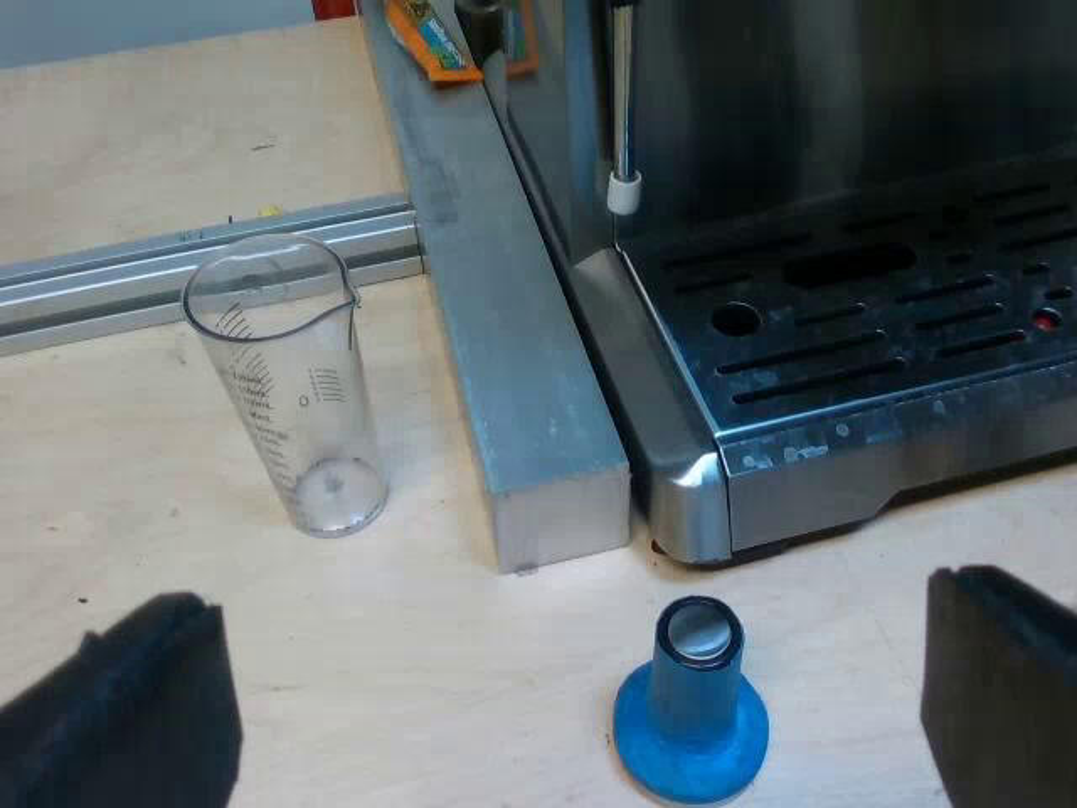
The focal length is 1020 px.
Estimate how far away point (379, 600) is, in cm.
38.3
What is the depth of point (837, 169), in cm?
43.2
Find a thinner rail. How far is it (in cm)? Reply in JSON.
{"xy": [169, 270], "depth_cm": 47.5}
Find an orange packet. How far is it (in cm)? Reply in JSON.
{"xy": [429, 42], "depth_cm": 52.8}
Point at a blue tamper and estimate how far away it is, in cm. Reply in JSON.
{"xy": [690, 707], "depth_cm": 30.0}
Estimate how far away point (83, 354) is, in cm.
47.9
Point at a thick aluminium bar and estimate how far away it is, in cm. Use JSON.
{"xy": [497, 339], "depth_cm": 40.0}
